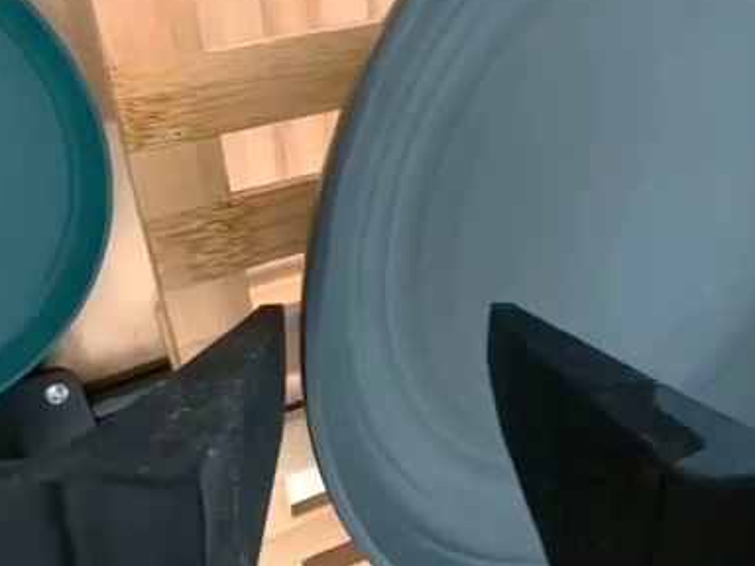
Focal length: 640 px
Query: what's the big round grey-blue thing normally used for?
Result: serving or eating food
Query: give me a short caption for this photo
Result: a robot gripper closes in on a plate over a wooden rack.
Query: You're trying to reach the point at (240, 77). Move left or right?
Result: Left
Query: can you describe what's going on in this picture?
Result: a close-up view from a gripper shows its two dark fingers near a big grey-blue plate. the plate is over a slatted wooden rack, and part of a teal round dish shows at the left edge. there's a pale wooden surface underneath.
